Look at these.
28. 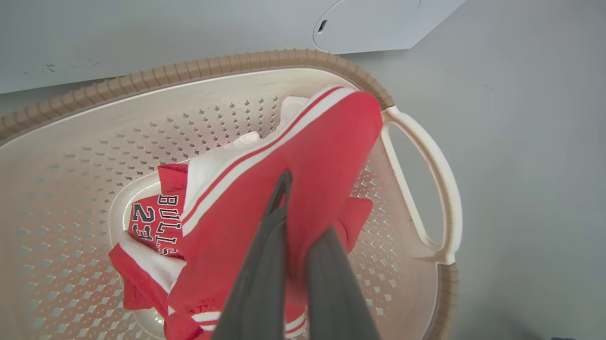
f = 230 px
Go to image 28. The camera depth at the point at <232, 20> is 209mm.
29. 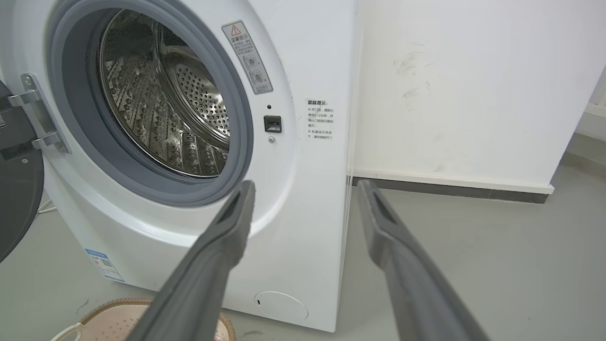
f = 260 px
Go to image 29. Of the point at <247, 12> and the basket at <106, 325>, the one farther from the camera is the basket at <106, 325>.
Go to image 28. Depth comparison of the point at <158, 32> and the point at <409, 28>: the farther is the point at <409, 28>.
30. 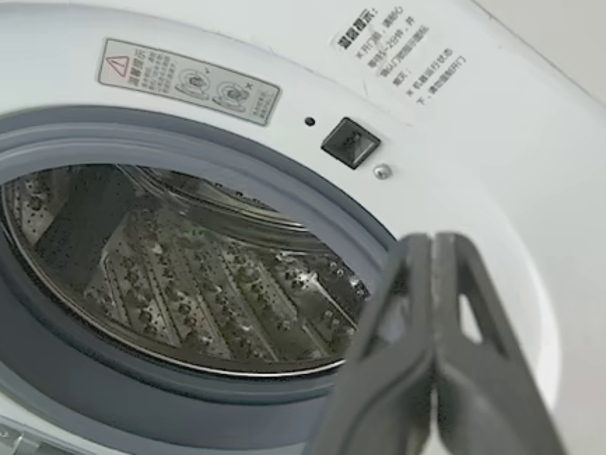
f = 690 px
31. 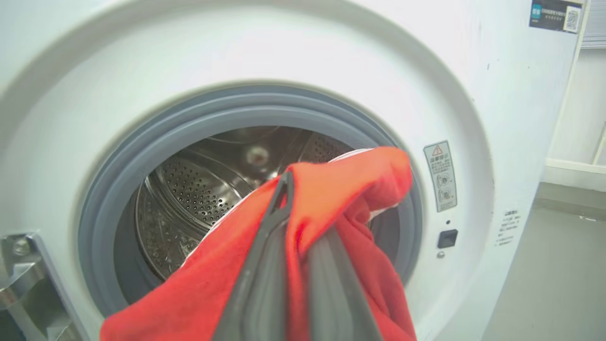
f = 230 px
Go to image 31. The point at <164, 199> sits 577mm from the camera.
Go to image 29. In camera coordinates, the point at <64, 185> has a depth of 486mm.
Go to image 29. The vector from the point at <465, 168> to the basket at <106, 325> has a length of 1078mm.
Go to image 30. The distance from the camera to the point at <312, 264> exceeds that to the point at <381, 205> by 525mm.
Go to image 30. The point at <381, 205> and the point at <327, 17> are 117mm apart.
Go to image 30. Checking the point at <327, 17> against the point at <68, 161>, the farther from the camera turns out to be the point at <68, 161>.
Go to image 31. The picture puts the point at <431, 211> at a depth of 254mm.
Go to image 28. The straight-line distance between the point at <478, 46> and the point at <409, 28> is 223mm.
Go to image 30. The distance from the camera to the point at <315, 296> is 865mm.
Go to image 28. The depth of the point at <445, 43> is 384mm.
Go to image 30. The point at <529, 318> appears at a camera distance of 384mm.
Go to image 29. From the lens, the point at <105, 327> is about 474mm away.
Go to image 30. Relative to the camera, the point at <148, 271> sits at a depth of 836mm.
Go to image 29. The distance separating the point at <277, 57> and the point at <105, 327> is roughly 582mm.
